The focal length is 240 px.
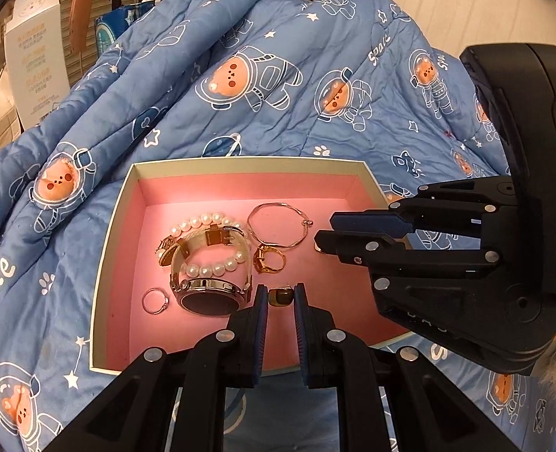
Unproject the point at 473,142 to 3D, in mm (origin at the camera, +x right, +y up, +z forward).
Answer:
(408, 177, 349)

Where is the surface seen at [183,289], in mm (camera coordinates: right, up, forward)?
(-51, -34, 119)

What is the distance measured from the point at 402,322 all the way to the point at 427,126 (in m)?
0.406

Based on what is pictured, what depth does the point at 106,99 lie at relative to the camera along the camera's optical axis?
0.154 metres

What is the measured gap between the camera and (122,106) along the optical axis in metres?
0.165

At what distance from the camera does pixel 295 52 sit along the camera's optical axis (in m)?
0.208

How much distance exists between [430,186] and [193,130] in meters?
0.221

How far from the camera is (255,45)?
0.200 metres

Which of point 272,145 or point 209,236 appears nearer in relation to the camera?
point 209,236

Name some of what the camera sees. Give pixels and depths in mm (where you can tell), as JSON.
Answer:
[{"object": "pink-lined box", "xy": [244, 164], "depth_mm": 181}, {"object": "dark-stoned ring", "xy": [281, 297]}]

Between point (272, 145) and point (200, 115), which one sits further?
point (272, 145)

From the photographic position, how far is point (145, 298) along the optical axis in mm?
143

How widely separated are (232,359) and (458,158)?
48.8 cm

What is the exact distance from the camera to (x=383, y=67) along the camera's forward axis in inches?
10.84

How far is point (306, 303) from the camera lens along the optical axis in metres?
0.100

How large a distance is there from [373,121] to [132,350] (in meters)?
0.388

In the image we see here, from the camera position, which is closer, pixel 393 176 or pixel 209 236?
pixel 209 236

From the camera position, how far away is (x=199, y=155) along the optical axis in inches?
9.44
